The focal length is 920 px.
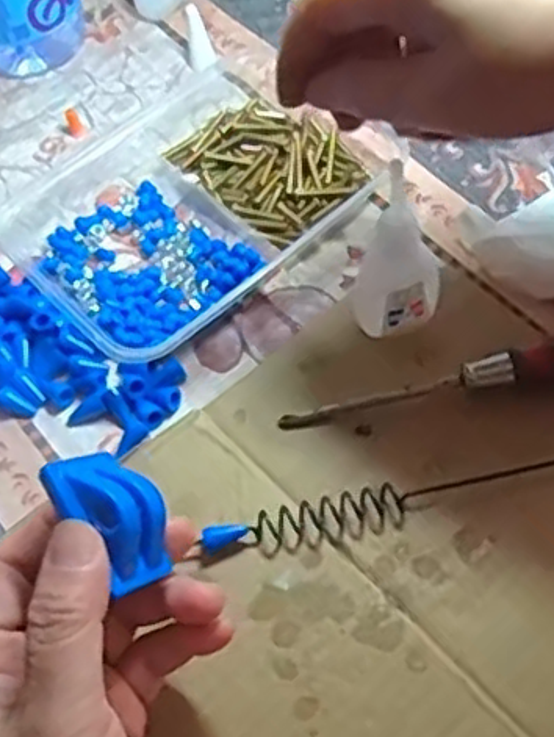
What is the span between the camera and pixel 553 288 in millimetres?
394

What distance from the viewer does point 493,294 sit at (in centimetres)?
40.3

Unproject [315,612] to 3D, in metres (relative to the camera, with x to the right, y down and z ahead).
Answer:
(0.014, 0.089, 0.333)

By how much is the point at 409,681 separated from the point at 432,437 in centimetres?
9.5

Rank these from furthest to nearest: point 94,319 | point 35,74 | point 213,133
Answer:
point 35,74 > point 213,133 > point 94,319

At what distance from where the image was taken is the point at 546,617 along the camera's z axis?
0.33m

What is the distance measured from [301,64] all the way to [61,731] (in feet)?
0.70

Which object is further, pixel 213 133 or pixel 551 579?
pixel 213 133

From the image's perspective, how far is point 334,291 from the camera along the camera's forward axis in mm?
413

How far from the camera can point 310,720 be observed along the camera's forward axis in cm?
31.4

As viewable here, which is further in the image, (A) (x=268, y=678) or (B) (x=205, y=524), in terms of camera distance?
(B) (x=205, y=524)

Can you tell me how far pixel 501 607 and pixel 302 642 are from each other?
2.87 inches

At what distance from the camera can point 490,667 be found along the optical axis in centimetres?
31.8

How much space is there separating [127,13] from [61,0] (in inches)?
1.94

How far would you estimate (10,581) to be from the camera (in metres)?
0.28

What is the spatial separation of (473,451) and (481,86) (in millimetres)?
148

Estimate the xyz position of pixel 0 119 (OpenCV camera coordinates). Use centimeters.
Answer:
(-14.6, -13.2, 50.0)

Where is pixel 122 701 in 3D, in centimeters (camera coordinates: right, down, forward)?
(-5.0, 10.9, 30.3)

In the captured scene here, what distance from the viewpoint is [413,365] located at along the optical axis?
38.6cm

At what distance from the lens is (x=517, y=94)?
0.879ft

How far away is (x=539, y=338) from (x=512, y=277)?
0.103 feet

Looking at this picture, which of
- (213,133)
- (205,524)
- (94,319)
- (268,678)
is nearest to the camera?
(268,678)

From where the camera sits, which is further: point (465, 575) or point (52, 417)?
point (52, 417)
